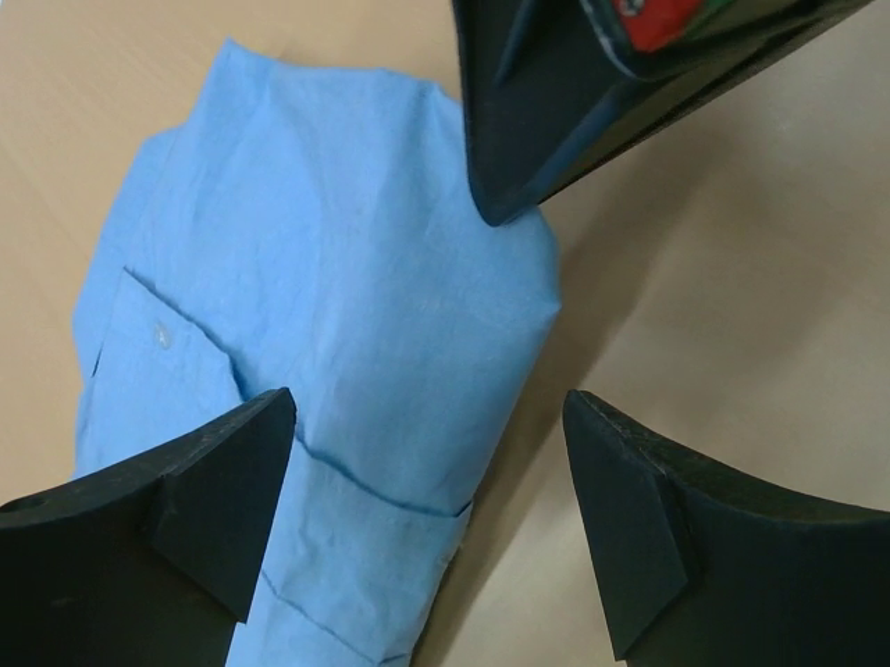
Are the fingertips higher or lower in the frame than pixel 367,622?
In the frame, the fingertips appear higher than pixel 367,622.

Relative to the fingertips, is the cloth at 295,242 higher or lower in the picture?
The cloth at 295,242 is higher in the picture.

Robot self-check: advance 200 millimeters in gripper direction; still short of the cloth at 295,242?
No.

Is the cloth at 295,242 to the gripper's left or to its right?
Easy: left.

